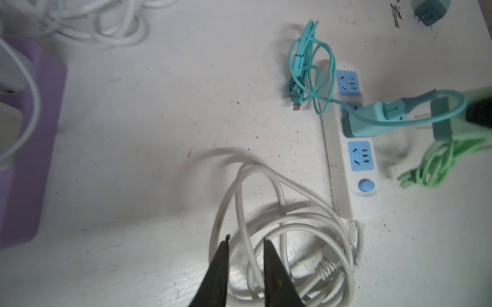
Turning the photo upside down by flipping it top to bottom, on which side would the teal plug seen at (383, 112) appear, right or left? right
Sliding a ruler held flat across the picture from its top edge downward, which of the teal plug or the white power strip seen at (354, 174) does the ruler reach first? the teal plug
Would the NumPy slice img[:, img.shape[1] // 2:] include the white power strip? yes
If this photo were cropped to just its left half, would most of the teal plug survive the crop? no
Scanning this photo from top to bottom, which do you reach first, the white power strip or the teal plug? the teal plug
